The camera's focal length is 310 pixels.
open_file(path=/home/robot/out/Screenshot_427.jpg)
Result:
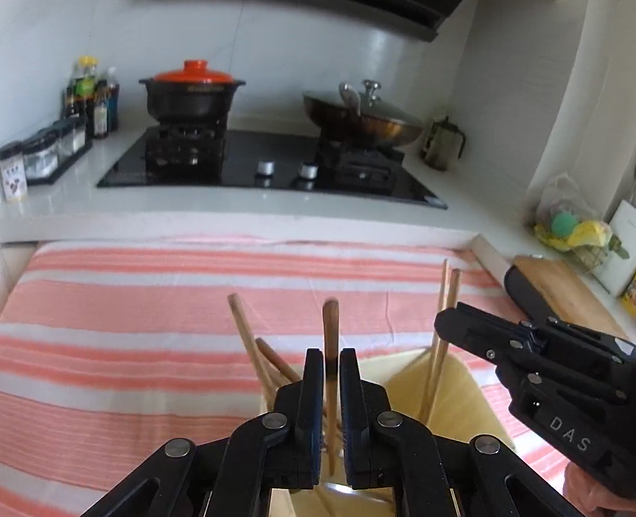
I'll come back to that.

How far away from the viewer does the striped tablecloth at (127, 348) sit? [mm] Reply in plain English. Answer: The depth is 297 millimeters.
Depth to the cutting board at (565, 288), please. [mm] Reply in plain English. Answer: I'd say 485 millimeters.
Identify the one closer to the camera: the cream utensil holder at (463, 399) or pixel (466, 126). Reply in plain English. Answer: The cream utensil holder at (463, 399) is nearer.
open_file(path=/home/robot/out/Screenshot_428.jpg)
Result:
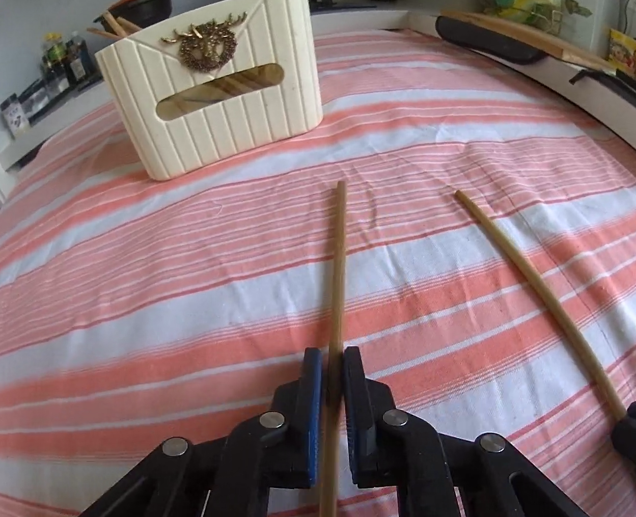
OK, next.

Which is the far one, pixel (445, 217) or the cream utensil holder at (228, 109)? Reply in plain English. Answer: The more distant is the cream utensil holder at (228, 109).
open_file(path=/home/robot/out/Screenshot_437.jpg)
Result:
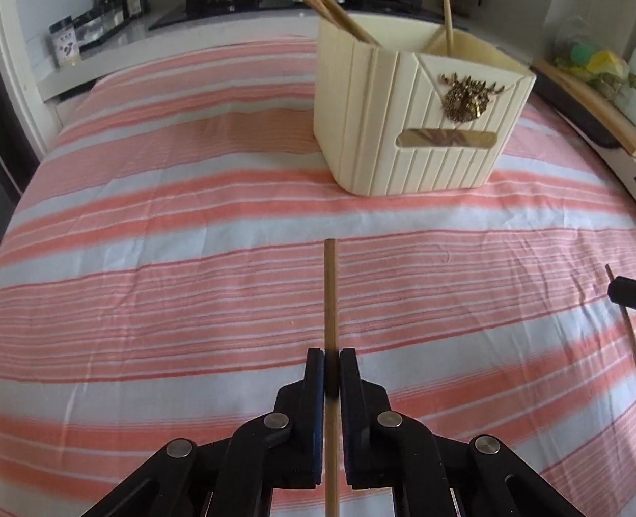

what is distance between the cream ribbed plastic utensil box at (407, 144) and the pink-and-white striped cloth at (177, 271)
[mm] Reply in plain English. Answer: About 184 millimeters apart.
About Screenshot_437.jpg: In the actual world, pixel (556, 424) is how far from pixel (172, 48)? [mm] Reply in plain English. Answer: It's about 730 millimeters.
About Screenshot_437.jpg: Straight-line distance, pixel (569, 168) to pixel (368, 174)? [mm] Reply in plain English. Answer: They're about 331 millimeters apart.
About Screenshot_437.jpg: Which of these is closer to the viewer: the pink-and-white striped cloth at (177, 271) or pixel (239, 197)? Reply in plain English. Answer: The pink-and-white striped cloth at (177, 271) is closest.
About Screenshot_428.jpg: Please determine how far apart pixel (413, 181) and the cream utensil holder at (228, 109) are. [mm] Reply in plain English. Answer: Approximately 142 millimeters.
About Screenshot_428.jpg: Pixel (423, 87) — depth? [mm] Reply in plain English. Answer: Roughly 294 millimeters from the viewpoint.
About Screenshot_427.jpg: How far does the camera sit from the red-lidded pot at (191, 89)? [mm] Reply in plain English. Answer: Somewhere near 537 millimeters.
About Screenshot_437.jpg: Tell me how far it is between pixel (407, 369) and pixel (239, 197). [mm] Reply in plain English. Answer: Just about 175 millimeters.
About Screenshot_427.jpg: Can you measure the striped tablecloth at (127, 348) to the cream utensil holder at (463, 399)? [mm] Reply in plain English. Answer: That's roughly 341 millimeters.
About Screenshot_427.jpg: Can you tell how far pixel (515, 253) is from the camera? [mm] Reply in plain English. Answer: That's 590 millimeters.
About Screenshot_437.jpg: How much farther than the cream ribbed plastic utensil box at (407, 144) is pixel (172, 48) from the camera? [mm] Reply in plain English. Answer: Close to 233 millimeters.
